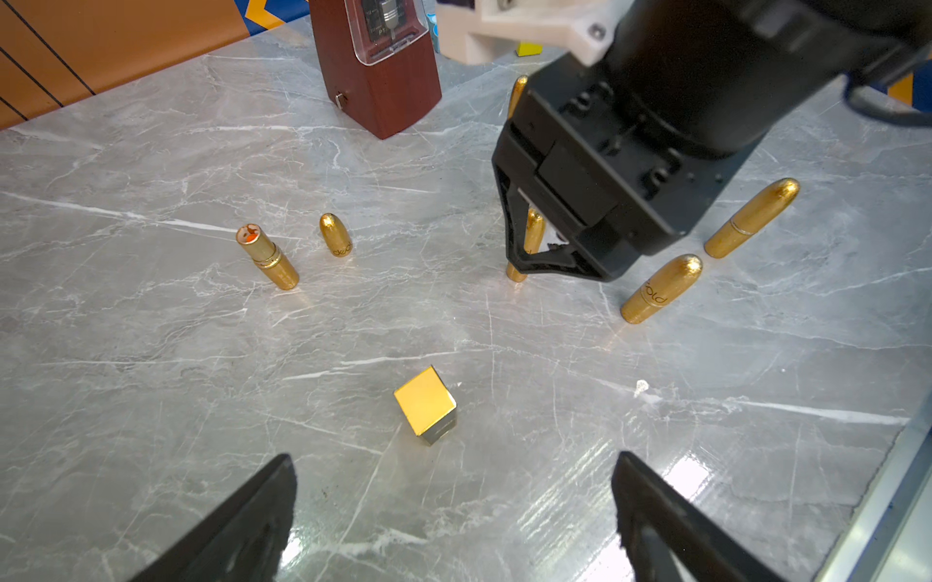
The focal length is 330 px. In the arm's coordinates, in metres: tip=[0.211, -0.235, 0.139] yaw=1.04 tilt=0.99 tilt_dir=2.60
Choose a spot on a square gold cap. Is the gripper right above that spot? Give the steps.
Square gold cap: at (425, 401)
Where the gripper would land: (453, 477)
Offset right in the image ≈ -0.014 m
Offset up in the image ≈ 0.028 m
Image right, in the arm's axes = (cos(yaw), sin(yaw)) = (cos(1.04), sin(1.04)) = (0.506, 0.862)
Image up, in the arm's axes = (-sin(yaw), cos(yaw)) = (-0.862, 0.506)
Move = offset right * image right + offset up * image up = -0.014 * (0.506, 0.862) + 0.028 * (-0.862, 0.506) = (-0.031, 0.002) m
New position = tip + move = (0.211, -0.235) + (-0.031, 0.002) = (0.180, -0.233) m
Distance to move = sqrt((-0.031)^2 + 0.002^2) = 0.031 m
Lined up (within 0.02 m)? 0.031 >= 0.02, so no
